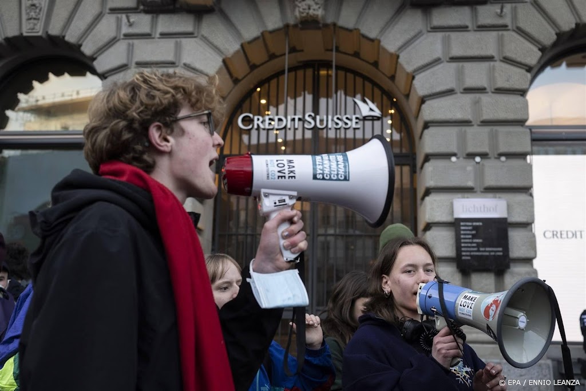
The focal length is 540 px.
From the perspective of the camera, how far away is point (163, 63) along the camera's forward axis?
6.94 meters

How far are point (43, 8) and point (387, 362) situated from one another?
704cm

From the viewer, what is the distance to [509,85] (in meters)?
6.52

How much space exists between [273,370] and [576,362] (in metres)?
4.66

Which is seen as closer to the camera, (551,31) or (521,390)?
(521,390)

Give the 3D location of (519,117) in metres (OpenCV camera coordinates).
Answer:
(2.70, -0.93, 6.43)

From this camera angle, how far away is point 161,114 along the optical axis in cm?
167

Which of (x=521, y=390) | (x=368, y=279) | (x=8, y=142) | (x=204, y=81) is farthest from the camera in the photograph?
(x=8, y=142)

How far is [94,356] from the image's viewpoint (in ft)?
3.87

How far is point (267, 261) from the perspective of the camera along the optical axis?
1.78 meters

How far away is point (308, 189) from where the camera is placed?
6.71 ft

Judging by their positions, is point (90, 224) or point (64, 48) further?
point (64, 48)

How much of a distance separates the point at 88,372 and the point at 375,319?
1597mm

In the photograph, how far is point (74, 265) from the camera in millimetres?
1227

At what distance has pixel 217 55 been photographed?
695cm

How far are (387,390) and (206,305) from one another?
1.05 metres

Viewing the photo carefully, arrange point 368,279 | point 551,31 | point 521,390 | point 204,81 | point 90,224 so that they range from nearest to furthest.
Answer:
point 90,224 → point 204,81 → point 368,279 → point 521,390 → point 551,31

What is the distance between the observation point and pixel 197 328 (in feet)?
4.78

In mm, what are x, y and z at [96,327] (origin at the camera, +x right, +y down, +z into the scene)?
(-436, 293, 1200)

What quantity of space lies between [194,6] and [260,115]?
5.68ft

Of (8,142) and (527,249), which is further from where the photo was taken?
(8,142)

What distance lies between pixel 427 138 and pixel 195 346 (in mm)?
5522

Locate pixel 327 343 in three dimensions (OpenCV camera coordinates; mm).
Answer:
(204, 875, 3184)
